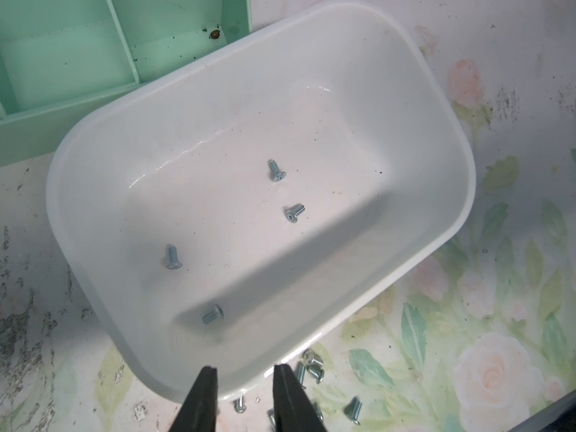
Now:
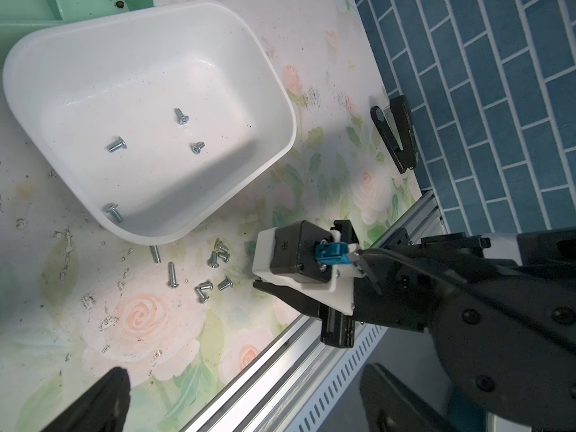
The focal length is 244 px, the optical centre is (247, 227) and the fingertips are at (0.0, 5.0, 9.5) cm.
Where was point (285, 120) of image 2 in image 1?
[454, 168]
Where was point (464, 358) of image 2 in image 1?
out of view
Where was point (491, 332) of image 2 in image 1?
out of view
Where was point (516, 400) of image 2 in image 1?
out of view
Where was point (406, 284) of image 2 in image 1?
out of view
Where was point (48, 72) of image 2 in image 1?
[113, 150]
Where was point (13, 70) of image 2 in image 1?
[58, 171]
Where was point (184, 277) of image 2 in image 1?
[255, 394]
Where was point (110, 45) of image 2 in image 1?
[186, 101]
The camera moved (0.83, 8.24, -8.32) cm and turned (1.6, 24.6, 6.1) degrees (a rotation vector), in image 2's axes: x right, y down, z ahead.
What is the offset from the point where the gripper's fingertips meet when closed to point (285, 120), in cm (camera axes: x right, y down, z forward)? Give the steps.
Same point in image 1: (454, 168)
Lens distortion: small, but non-square pixels can throw off triangulation
Depth by eye: about 29.2 cm
Right of the camera: about 4.6 cm
Down from the camera: about -12.0 cm
From the fingertips = (right, down, depth) - fingertips = (4.6, -12.0, 29.2) - (0.0, 5.0, 9.5) = (4.6, -17.0, 19.7) cm
Between the fingers? no
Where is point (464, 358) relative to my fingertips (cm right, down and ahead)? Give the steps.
Same point in image 1: out of view, so can't triangulate
Depth by eye: about 11.3 cm
Right of the camera: about 10.2 cm
Down from the camera: about 5.7 cm
From the fingertips = (right, down, depth) - fingertips = (10.2, 5.7, 11.3) - (0.0, 5.0, 9.5) = (10.2, 0.7, 1.8) cm
Between the fingers? no
